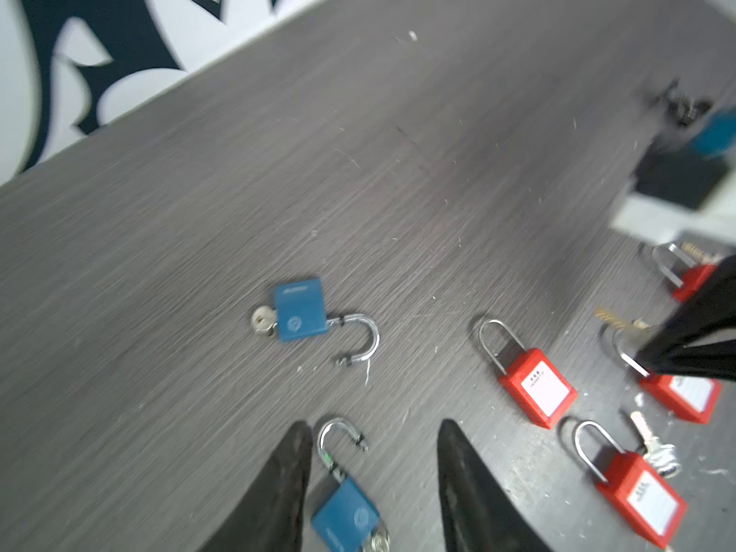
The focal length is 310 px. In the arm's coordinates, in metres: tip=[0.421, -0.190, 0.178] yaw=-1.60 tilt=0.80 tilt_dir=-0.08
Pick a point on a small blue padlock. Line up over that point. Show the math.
Small blue padlock: at (349, 526)
Going straight down, the gripper lands at: (358, 402)
Gap right in the picture ≈ -0.007 m
Gap up in the picture ≈ -0.075 m
Picture right, in the arm's axes = (cos(yaw), sin(yaw)) = (cos(-1.60), sin(-1.60)) = (-0.029, -1.000)
Picture up, in the arm's axes = (-sin(yaw), cos(yaw)) = (1.000, -0.029)
Move = gap right · picture right + gap up · picture up = -0.007 · (-0.029, -1.000) + (-0.075) · (1.000, -0.029) = (-0.075, 0.009) m
Target = tip + move = (0.421, -0.190) + (-0.075, 0.009) = (0.346, -0.181) m
Distance to move = √((-0.075)² + 0.009²) = 0.076 m
Lined up already (within 0.02 m)? 0.076 ≥ 0.02, so no
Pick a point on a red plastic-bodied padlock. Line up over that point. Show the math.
Red plastic-bodied padlock: at (533, 380)
Going straight down, the gripper lands at: (358, 402)
Gap right in the picture ≈ 0.141 m
Gap up in the picture ≈ 0.015 m
Picture right, in the arm's axes = (cos(yaw), sin(yaw)) = (cos(-1.60), sin(-1.60)) = (-0.029, -1.000)
Picture up, in the arm's axes = (-sin(yaw), cos(yaw)) = (1.000, -0.029)
Move = gap right · picture right + gap up · picture up = 0.141 · (-0.029, -1.000) + 0.015 · (1.000, -0.029) = (0.011, -0.141) m
Target = tip + move = (0.421, -0.190) + (0.011, -0.141) = (0.432, -0.331) m
Distance to move = √(0.011² + (-0.141)²) = 0.141 m
Lined up already (within 0.02 m)? 0.141 ≥ 0.02, so no
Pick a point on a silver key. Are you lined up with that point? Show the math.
Silver key: at (659, 455)
Going straight down, the gripper lands at: (358, 402)
Gap right in the picture ≈ 0.253 m
Gap up in the picture ≈ -0.043 m
Picture right, in the arm's axes = (cos(yaw), sin(yaw)) = (cos(-1.60), sin(-1.60)) = (-0.029, -1.000)
Picture up, in the arm's axes = (-sin(yaw), cos(yaw)) = (1.000, -0.029)
Move = gap right · picture right + gap up · picture up = 0.253 · (-0.029, -1.000) + (-0.043) · (1.000, -0.029) = (-0.050, -0.252) m
Target = tip + move = (0.421, -0.190) + (-0.050, -0.252) = (0.371, -0.442) m
Distance to move = √((-0.050)² + (-0.252)²) = 0.257 m
Lined up (within 0.02 m)? 0.257 ≥ 0.02, so no
